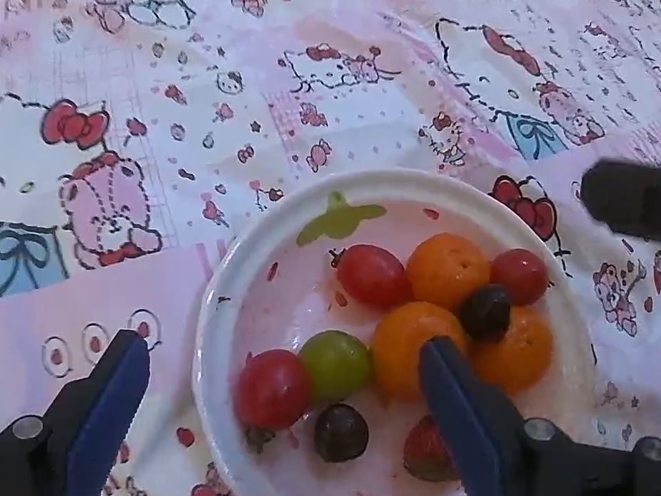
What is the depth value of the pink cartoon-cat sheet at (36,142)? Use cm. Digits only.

21.7

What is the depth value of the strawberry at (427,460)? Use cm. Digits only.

15.7

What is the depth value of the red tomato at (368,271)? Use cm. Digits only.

20.1

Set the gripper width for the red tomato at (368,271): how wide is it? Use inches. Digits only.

1.1

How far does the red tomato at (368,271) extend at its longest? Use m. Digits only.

0.039

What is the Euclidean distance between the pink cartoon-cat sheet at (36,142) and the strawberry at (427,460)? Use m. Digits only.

0.254

